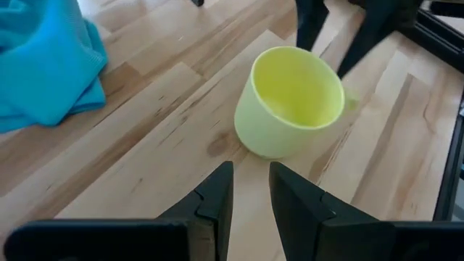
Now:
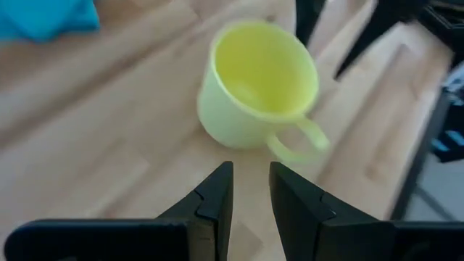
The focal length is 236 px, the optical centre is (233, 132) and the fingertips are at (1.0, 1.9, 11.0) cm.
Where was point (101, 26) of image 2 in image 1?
[107, 102]
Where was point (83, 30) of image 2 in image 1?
[90, 107]
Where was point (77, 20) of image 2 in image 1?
[84, 100]
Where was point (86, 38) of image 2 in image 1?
[92, 113]
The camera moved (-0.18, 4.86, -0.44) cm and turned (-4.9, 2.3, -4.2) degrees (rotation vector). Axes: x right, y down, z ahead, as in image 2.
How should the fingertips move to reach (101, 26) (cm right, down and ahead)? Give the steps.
Same point in image 1: (107, 102)
Lens distortion: small
Corrected for the turn = (107, 102) rotated by (4.9, -2.3, 4.2) degrees = (96, 70)
Parallax in y = 70 - 26 = 44 px
Pixels from centre = 70 - 132 = -62 px
Depth = (focal length · move down - pixels from centre · move ahead) / parallax = (236 · 4.86 - (-62) · (-0.44)) / 44 = (1146.96 - 27.28) / 44 = 1119.68 / 44 = 25.4 cm
Right of the camera ≈ -14.4 cm
Down from the camera ≈ -11.6 cm
Offset = (right, down, depth) - fingertips = (-14.4, -11.6, 25.4) - (1.0, 1.9, 11.0) = (-15.4, -13.5, 14.4) cm
Would the fingertips close on that exact spot? no
